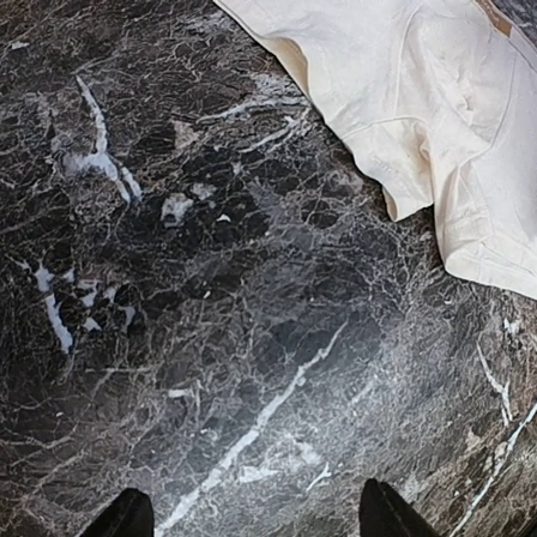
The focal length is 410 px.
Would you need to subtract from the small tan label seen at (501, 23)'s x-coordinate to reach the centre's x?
yes
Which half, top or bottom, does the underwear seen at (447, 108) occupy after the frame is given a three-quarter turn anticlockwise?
bottom
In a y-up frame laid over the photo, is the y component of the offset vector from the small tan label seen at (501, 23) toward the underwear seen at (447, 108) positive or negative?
negative
